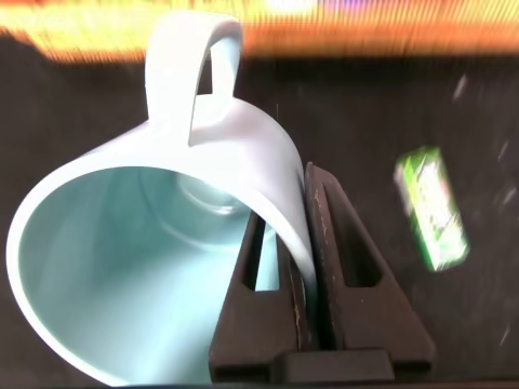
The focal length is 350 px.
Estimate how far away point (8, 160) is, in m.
0.255
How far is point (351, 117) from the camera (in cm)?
25.4
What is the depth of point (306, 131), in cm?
25.5
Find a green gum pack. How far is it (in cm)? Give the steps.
Pixel: (421, 178)
Edges: (413, 152), (451, 266)
Size in the image = sqrt((451 - 413)**2 + (266 - 152)**2) = 120 px
Physical size ~ 8.7 cm
Distance = focal length * physical size / size in the image = 350 * 8.7 / 120 = 25.4 cm
